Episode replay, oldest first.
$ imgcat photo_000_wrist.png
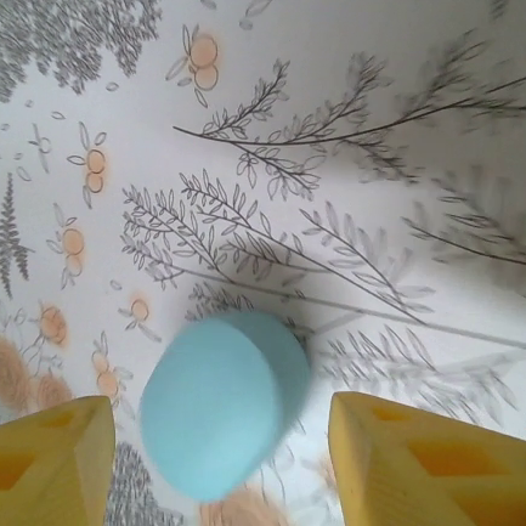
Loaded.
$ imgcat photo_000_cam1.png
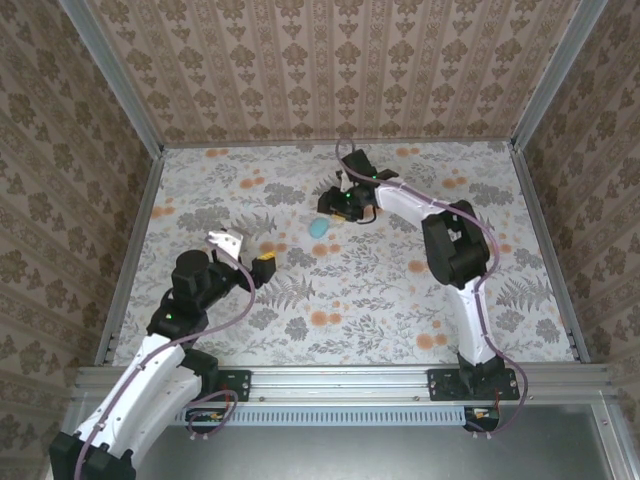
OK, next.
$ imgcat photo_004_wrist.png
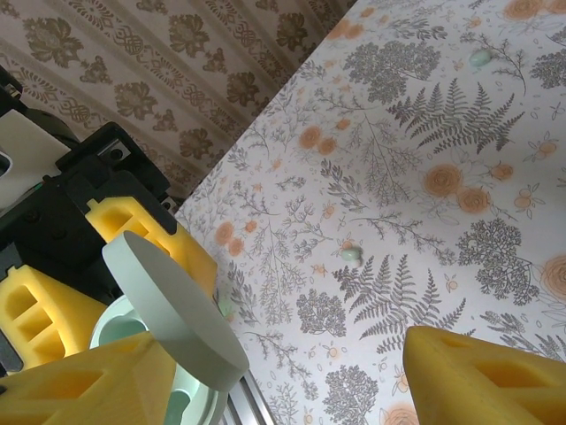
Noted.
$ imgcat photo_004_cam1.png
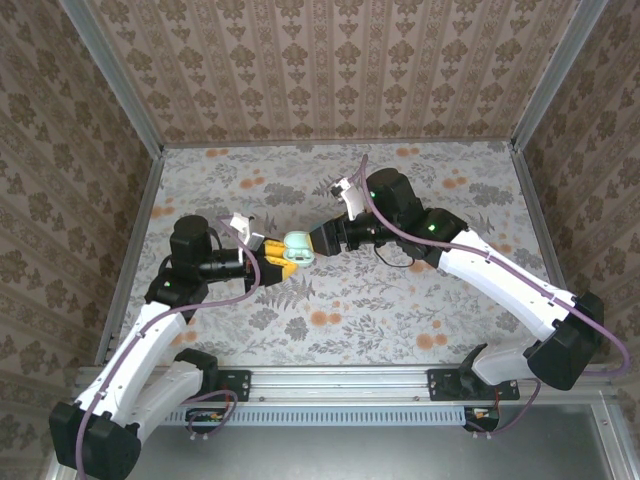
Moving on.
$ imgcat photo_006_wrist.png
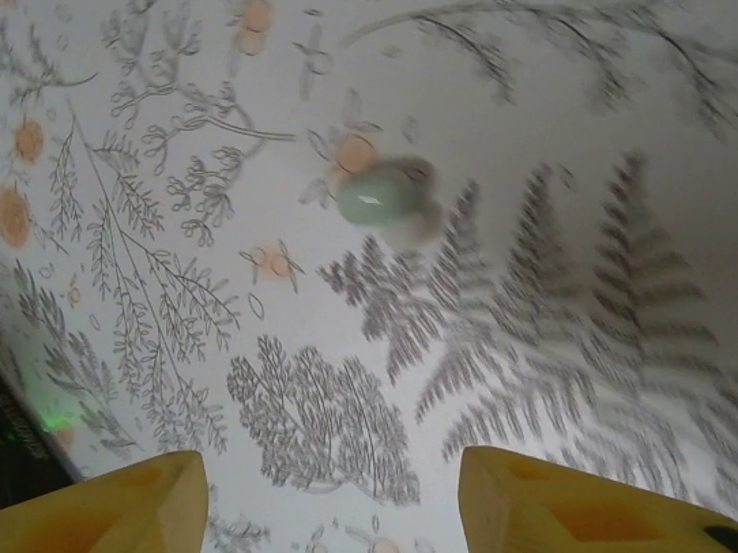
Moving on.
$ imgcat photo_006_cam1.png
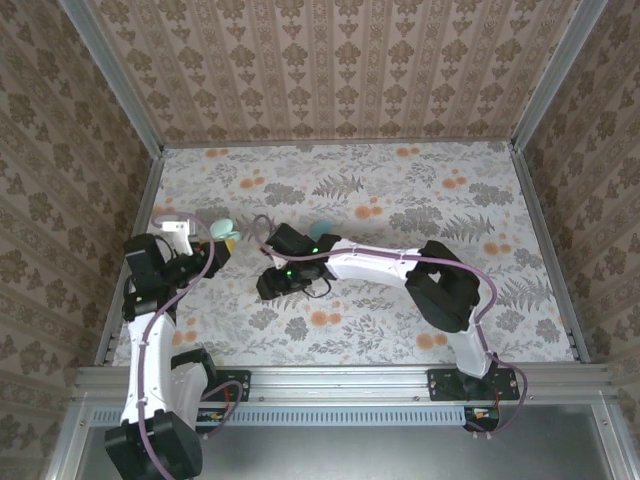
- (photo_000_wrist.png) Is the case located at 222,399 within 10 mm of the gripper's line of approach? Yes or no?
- No
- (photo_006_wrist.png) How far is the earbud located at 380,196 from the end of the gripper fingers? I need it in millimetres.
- 79 mm
